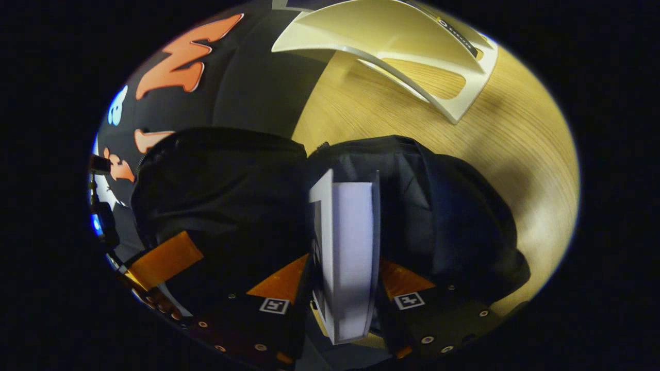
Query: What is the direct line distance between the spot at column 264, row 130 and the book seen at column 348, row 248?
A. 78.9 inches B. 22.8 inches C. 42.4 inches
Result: B
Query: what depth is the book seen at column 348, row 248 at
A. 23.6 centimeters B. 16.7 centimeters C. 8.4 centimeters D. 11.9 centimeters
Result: C
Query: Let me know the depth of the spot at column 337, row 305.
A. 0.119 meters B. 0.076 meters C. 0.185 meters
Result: B
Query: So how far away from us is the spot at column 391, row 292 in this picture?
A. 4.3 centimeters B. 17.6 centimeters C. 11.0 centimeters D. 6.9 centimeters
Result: D
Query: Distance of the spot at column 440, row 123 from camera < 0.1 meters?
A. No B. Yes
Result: A
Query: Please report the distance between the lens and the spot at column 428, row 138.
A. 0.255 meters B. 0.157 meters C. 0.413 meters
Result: B
